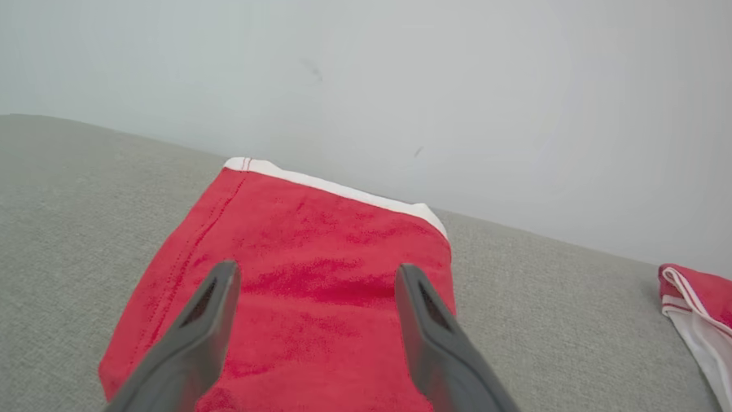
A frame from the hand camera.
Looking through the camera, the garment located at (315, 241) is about 0.22 m away.
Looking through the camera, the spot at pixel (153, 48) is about 0.62 m away.
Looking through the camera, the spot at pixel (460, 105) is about 0.53 m away.
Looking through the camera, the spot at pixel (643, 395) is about 0.22 m away.
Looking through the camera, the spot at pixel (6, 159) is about 0.40 m away.
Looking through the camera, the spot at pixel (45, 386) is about 0.17 m away.
